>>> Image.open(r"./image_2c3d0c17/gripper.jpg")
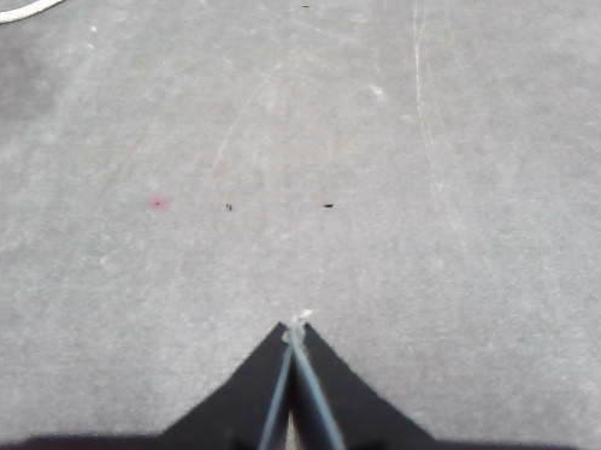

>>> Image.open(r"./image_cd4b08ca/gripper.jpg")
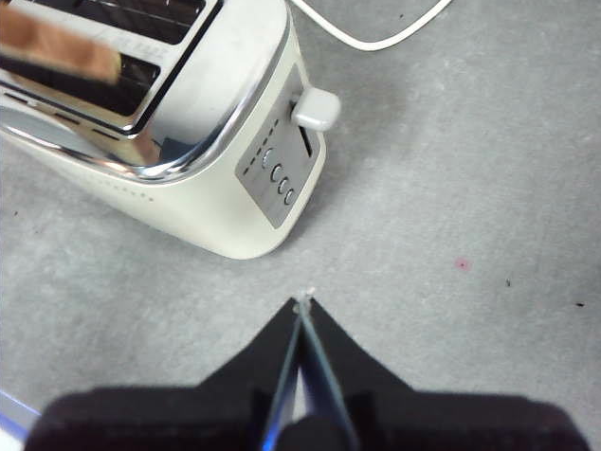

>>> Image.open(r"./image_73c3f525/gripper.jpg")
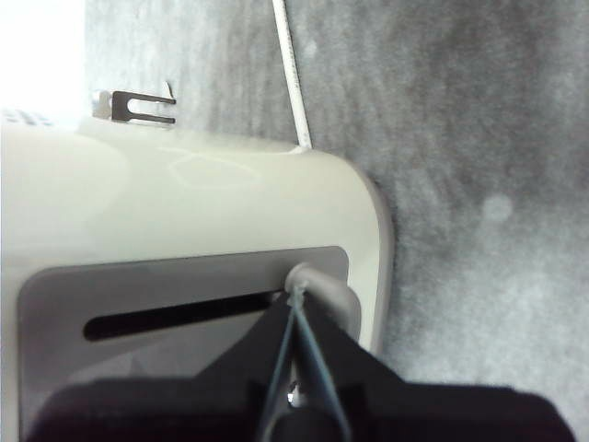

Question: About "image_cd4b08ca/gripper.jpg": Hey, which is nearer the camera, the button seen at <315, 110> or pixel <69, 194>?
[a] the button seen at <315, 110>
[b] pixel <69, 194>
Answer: a

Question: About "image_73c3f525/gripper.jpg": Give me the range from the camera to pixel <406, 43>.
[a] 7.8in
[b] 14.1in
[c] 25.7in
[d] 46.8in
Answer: a

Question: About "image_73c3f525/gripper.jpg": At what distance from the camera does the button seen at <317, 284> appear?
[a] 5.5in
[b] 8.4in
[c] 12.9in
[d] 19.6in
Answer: a

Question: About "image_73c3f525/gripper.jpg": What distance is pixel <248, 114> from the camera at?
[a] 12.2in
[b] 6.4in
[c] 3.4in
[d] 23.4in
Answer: a

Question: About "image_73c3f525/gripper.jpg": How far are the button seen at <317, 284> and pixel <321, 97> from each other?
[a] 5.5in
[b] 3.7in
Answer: a

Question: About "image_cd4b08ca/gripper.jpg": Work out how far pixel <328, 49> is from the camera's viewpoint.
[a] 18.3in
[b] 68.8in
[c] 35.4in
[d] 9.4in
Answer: a

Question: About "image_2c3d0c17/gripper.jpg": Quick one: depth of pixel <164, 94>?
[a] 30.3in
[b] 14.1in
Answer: b

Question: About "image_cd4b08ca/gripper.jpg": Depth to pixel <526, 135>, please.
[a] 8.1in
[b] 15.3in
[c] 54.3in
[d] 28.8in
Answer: b

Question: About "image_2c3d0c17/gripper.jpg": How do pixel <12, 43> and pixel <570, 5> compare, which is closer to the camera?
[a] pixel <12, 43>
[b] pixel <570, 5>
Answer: a

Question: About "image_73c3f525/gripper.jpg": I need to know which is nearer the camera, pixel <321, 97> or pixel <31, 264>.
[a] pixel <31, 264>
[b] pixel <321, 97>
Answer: a

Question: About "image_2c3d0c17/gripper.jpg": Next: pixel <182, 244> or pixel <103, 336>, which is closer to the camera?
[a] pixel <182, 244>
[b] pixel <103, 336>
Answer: b

